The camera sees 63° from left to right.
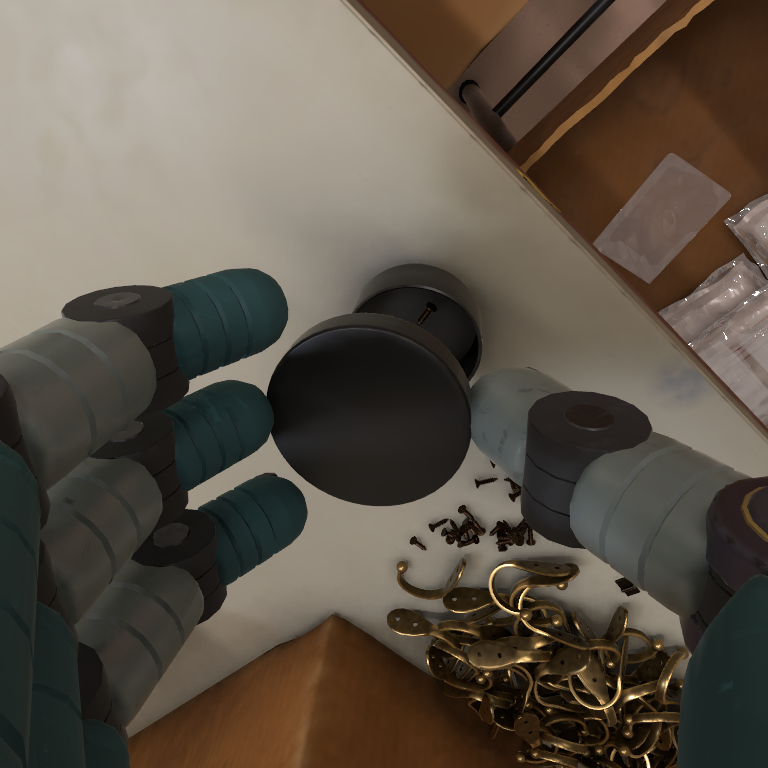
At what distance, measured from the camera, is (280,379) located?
197 mm

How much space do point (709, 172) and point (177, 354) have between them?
43.6 cm

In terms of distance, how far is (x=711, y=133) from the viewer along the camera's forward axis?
0.439m

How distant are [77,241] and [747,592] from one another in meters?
0.288

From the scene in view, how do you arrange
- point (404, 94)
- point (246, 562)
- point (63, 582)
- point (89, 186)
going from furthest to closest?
point (89, 186) > point (404, 94) > point (246, 562) > point (63, 582)

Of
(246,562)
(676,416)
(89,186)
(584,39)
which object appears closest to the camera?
(246,562)

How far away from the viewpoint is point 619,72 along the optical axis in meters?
0.308

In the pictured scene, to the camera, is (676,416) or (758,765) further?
(676,416)

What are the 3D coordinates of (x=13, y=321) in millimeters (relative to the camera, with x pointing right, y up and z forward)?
(-187, 32, 317)

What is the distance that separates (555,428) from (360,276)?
0.144m

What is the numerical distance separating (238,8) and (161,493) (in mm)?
174

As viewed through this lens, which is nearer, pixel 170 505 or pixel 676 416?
pixel 170 505

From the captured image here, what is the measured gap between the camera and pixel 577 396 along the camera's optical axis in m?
0.175

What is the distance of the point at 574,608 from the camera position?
387 millimetres

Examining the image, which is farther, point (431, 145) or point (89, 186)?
point (89, 186)

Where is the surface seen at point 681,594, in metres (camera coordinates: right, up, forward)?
(0.063, -0.045, 0.133)

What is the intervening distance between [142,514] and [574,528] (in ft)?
0.353

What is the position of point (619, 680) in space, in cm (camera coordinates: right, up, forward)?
(14.3, -18.0, 38.1)

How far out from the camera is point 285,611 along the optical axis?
426 mm

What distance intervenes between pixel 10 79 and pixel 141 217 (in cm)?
6.9

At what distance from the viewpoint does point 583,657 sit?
37.1cm

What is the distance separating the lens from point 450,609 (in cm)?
37.9

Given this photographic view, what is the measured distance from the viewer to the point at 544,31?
863 mm
